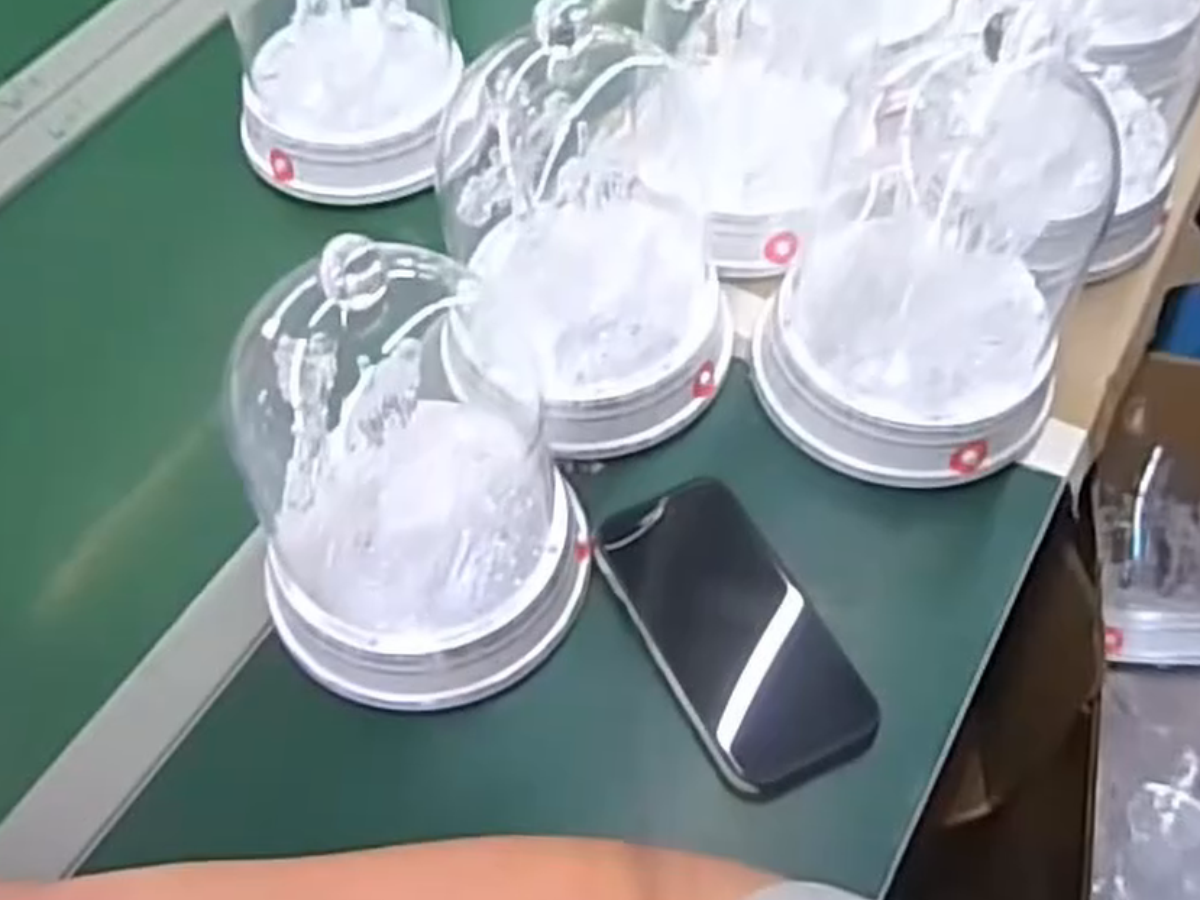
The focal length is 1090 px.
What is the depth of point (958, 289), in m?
0.454
